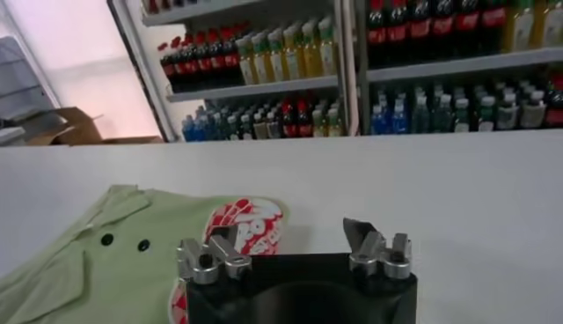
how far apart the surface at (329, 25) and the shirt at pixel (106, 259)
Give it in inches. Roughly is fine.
Between the surface at (329, 25) and the shirt at pixel (106, 259), the distance is 41 inches.
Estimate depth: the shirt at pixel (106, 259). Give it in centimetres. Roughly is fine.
Seen from the camera, the shirt at pixel (106, 259) lies at a depth of 36 centimetres.
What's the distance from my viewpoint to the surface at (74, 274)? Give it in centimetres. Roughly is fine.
The camera is separated from the surface at (74, 274) by 34 centimetres.
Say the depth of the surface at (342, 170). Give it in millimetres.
The surface at (342, 170) appears at a camera distance of 428 millimetres.
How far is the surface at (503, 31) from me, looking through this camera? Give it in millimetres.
From the lens, the surface at (503, 31) is about 937 millimetres away.
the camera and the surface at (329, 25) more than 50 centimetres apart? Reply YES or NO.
YES
